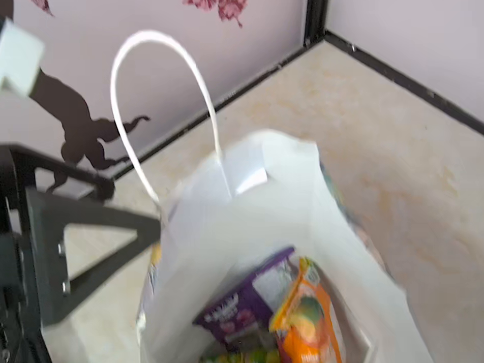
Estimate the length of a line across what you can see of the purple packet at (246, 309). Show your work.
Actual span ≈ 11.6 cm
Opposite edges: (213, 336), (297, 269)
Span in the image = √((297 − 213)² + (336 − 269)²) = 107 px
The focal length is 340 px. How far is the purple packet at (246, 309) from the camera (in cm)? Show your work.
Distance = focal length × actual span / span in the image = 340 × 11.6 / 107 = 36.9 cm
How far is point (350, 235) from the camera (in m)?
0.220
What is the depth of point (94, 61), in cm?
52.6
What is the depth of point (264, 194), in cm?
29.9
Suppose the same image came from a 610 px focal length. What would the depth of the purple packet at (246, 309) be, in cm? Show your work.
Distance = focal length × actual span / span in the image = 610 × 11.6 / 107 = 66.1 cm
